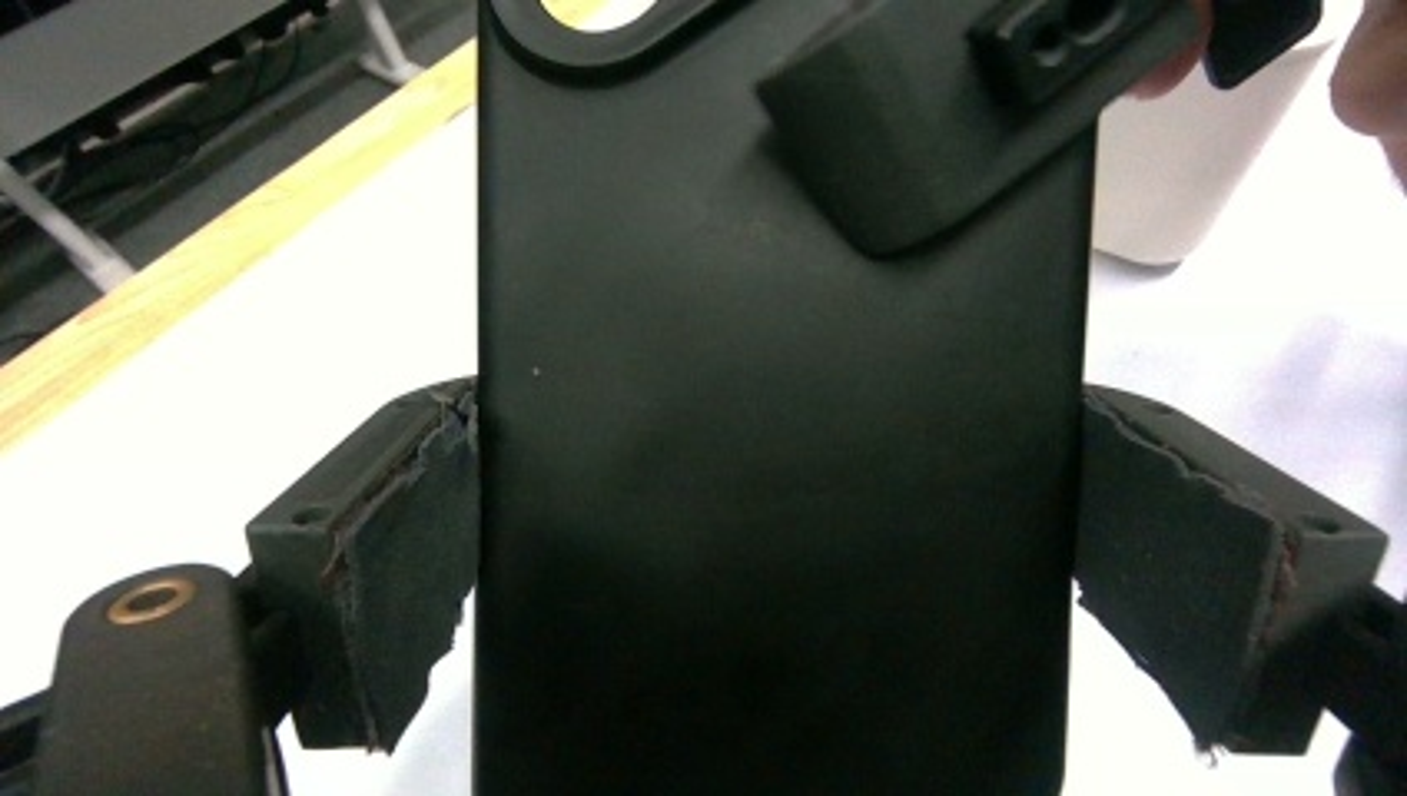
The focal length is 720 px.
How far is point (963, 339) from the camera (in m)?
0.08
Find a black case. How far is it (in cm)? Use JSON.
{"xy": [778, 419], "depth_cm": 8.4}
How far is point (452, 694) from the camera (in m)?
0.22
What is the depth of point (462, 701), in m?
0.22
